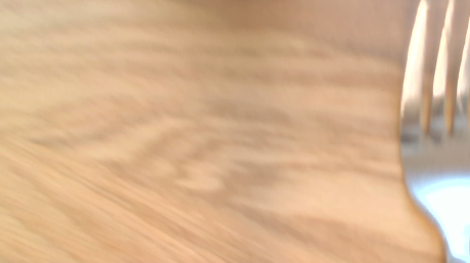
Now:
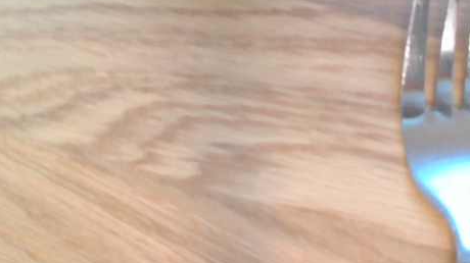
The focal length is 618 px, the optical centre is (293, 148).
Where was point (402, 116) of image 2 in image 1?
[400, 141]
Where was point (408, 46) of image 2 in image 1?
[405, 84]
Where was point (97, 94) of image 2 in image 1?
[138, 118]
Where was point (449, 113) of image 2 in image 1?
[440, 140]
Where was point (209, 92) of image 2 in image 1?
[234, 117]
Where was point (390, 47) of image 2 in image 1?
[390, 83]
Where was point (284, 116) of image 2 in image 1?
[297, 139]
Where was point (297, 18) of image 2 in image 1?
[310, 57]
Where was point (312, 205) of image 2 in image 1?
[320, 216]
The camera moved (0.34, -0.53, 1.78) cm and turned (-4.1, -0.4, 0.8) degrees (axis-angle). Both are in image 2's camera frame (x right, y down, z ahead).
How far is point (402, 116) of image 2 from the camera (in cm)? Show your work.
Match in image 1: (400, 141)
Lens distortion: small
Corrected for the turn = (400, 141) rotated by (4.1, 0.4, -0.8) degrees = (404, 95)
Disparity in y = 95 - 116 = -21 px
Pixels from centre = 95 - 148 = -53 px
Depth = (focal length · move down - pixels from centre · move ahead) / disparity = (618 · (-0.53) - (-53) · 1.78) / (-21) = (-327.54 - (-94.34)) / (-21) = -233.2 / (-21) = 11.1 cm
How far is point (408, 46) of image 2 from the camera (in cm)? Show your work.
Match in image 1: (405, 84)
Lens distortion: small
Corrected for the turn = (405, 84) rotated by (4.1, 0.4, -0.8) degrees = (409, 37)
Disparity in y = 37 - 46 = -9 px, too small to triangulate
Depth ≈ 11.1 cm
